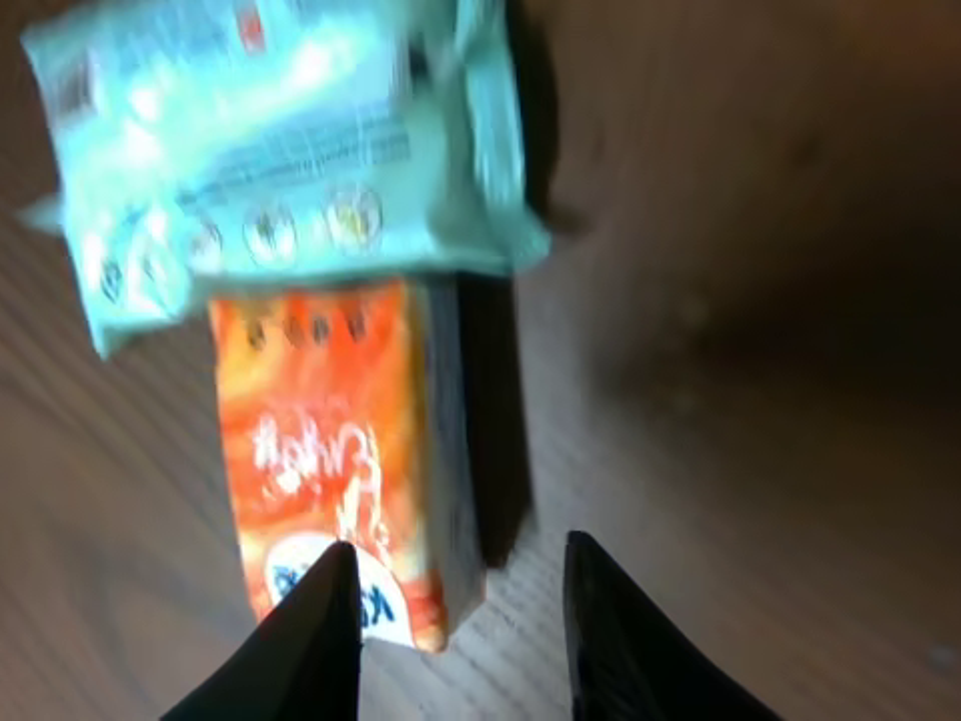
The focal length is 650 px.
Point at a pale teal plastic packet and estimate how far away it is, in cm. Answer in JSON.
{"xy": [263, 149], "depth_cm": 12.8}
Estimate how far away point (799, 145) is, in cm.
11.7
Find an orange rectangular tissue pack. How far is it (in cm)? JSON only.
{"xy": [337, 459], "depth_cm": 12.3}
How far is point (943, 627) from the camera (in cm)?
12.0
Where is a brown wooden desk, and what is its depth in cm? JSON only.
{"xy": [773, 503], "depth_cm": 12.7}
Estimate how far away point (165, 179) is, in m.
0.14
